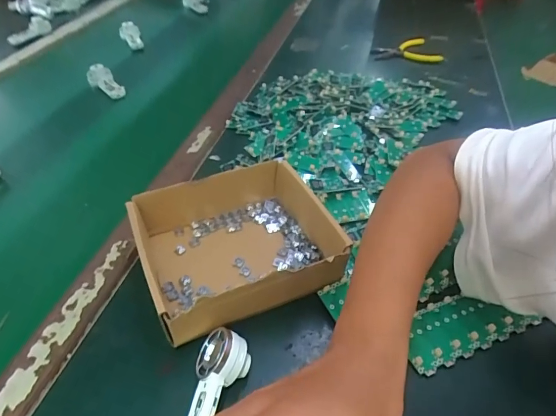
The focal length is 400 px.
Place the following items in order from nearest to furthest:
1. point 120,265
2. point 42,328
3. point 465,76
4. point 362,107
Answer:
point 42,328 < point 120,265 < point 362,107 < point 465,76

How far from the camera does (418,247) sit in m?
0.307

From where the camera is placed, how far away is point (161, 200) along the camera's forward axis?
394 millimetres

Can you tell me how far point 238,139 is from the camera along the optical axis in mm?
562

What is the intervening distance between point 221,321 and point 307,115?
32.5cm

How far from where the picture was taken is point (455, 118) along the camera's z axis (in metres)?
0.585

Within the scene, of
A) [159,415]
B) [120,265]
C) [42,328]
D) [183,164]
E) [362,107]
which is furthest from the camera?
[362,107]

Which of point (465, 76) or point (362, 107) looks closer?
point (362, 107)

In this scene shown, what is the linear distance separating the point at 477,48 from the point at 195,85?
0.694 m

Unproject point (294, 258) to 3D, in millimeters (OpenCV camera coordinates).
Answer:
(16, 49, 388)

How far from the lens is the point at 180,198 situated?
15.83 inches

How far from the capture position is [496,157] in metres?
0.307

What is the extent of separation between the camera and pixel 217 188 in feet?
1.350

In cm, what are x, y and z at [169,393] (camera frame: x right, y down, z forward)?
(-8.1, 13.8, 29.7)

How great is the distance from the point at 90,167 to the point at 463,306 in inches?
33.07

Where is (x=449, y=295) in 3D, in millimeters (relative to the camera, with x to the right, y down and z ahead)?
(156, 80, 363)

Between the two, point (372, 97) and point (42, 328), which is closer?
point (42, 328)

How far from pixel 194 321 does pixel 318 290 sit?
0.367 feet

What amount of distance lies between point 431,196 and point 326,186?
144mm

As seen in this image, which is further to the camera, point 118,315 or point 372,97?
point 372,97

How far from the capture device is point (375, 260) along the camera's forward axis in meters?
0.289

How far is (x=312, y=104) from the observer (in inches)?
22.69
